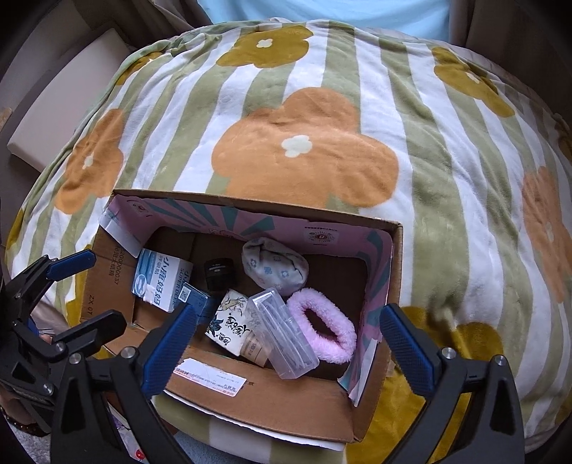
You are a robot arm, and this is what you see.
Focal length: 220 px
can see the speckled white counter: Nope.
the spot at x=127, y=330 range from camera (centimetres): 20.9
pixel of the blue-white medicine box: x=161, y=282
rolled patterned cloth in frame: Yep.
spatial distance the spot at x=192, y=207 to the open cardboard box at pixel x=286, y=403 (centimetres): 19.9
